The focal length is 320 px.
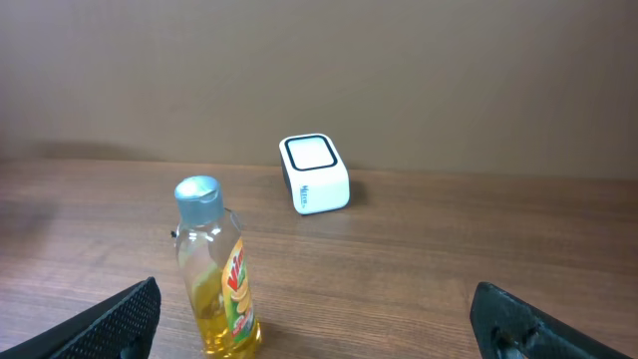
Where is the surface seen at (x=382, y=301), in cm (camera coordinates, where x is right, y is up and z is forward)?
(6.9, -12.7, 33.4)

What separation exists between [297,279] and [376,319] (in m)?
0.10

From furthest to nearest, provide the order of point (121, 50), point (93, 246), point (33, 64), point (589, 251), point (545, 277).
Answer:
point (33, 64) > point (121, 50) > point (93, 246) > point (589, 251) > point (545, 277)

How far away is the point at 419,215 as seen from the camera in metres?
0.47

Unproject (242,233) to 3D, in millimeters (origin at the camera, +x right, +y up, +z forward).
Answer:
(-104, -78, 459)

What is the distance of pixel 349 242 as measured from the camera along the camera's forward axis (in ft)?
1.40

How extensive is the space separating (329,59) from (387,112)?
13.6 cm

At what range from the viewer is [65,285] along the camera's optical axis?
37.6 centimetres

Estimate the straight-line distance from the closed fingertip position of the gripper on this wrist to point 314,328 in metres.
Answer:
0.24

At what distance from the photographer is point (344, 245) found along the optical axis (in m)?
0.42

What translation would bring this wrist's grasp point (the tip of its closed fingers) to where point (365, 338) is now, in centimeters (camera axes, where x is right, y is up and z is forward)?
(4.6, -11.2, 20.1)

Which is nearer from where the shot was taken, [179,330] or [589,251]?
[179,330]

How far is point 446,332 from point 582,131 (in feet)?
1.45

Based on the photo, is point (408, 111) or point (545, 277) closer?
point (545, 277)

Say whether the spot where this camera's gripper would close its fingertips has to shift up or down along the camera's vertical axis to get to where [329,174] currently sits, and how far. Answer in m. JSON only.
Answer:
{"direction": "up", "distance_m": 0.042}

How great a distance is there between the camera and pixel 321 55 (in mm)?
551

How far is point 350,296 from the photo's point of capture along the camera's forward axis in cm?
34.2

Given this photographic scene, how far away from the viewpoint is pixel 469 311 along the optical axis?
0.32 metres

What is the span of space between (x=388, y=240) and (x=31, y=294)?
0.43 m

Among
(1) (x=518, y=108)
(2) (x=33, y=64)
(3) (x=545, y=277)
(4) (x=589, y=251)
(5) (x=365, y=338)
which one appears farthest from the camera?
(2) (x=33, y=64)

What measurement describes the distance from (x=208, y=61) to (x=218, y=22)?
0.07 metres

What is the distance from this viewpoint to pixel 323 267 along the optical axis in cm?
38.6

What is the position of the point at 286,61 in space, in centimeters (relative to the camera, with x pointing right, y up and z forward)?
(-5.1, 20.6, 56.8)

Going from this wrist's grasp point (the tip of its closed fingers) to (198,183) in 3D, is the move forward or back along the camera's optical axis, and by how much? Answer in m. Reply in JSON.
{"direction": "forward", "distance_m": 0.128}

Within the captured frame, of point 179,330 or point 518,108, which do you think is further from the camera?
point 518,108

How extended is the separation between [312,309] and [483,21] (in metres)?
0.47

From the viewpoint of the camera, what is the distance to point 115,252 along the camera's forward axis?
430 millimetres
